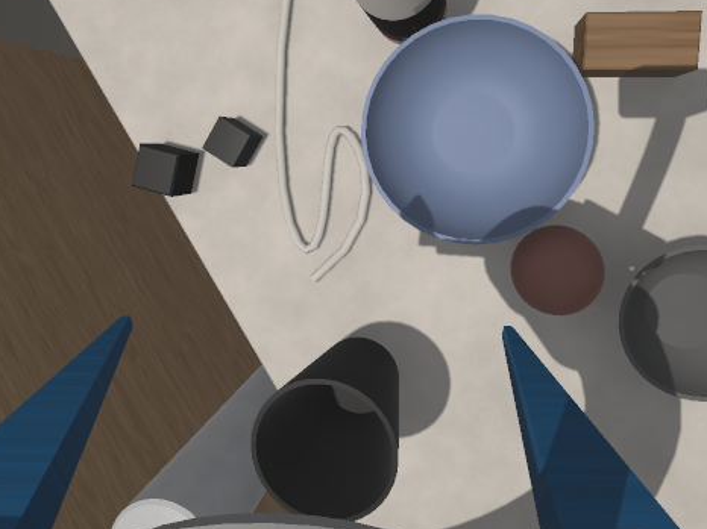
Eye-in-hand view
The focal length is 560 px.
1. I'm aiming for the bowl at (477, 129): left or right from here?
A) right
B) left
A)
2. Forward distance along the gripper's axis, fingertips to the block at (166, 170)?
A) 22.8 cm
B) 42.3 cm
A)
3. Is it the block at (232, 141) or the ball at (557, 270) that's closer to the gripper fingers?
A) the ball
B) the block
A)
4. how much further does the gripper need to advance to be level with the bowl at (477, 129)
A) 23.5 cm
B) 12.5 cm
A)
